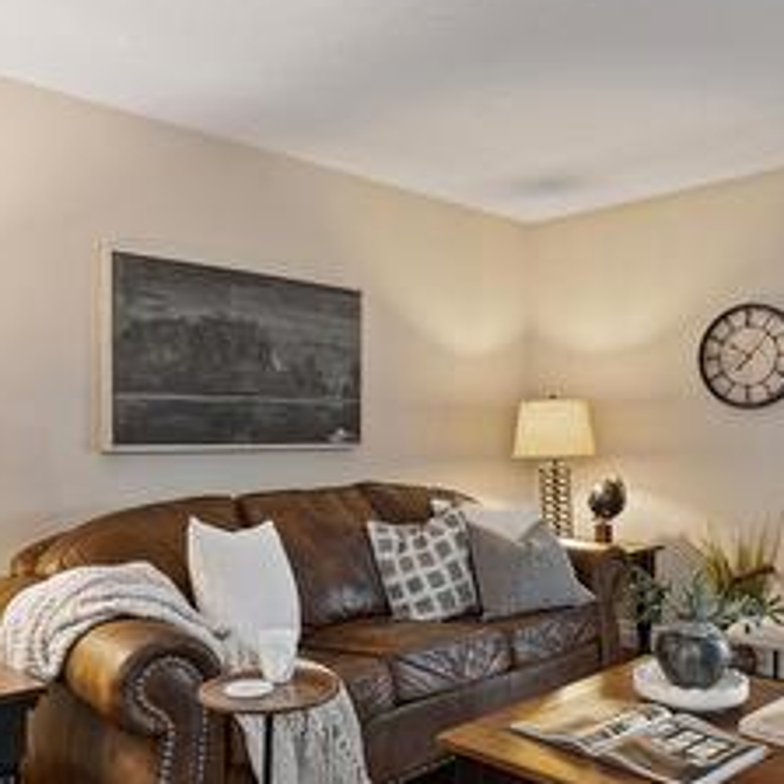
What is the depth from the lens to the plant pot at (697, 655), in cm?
227.1
